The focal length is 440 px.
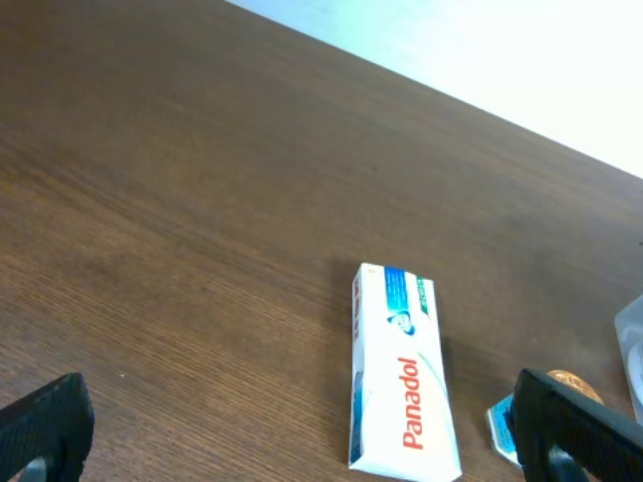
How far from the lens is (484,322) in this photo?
31.9cm

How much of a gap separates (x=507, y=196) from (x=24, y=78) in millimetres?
453

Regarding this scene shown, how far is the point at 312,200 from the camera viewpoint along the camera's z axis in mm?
353

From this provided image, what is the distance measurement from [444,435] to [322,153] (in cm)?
26.4

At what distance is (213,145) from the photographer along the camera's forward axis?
1.191 feet

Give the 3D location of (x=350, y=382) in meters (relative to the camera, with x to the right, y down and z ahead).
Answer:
(0.017, 0.082, 0.254)

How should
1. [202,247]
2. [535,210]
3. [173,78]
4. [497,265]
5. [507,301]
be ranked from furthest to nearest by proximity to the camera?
[535,210]
[173,78]
[497,265]
[507,301]
[202,247]

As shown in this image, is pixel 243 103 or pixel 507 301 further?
pixel 243 103

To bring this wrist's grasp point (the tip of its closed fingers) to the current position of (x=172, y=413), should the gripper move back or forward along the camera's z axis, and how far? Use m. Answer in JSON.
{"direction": "forward", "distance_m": 0.117}

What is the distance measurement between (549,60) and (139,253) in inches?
20.11

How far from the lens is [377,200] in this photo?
37.8cm

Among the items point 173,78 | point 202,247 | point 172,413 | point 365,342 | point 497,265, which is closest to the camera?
point 172,413

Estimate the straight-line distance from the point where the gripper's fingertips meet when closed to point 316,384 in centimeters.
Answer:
15.8

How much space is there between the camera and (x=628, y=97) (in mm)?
524

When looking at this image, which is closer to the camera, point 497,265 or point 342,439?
point 342,439

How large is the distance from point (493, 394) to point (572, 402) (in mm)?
222

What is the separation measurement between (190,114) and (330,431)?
28.9cm

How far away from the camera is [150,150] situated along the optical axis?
0.34 metres

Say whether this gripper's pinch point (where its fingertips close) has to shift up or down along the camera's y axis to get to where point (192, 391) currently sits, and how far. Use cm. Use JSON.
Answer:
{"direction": "down", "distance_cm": 4.4}

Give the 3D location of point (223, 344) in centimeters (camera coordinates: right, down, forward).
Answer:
(-5.6, 5.9, 24.5)

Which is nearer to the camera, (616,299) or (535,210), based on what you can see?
(616,299)

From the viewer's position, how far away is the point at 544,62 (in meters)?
0.52

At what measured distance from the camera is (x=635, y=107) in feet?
1.74

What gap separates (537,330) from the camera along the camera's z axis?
329 millimetres

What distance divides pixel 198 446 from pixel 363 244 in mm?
186

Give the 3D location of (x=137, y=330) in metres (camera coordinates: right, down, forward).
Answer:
(-0.102, 0.049, 0.236)

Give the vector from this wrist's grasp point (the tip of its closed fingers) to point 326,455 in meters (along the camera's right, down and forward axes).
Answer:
(0.006, 0.076, 0.126)
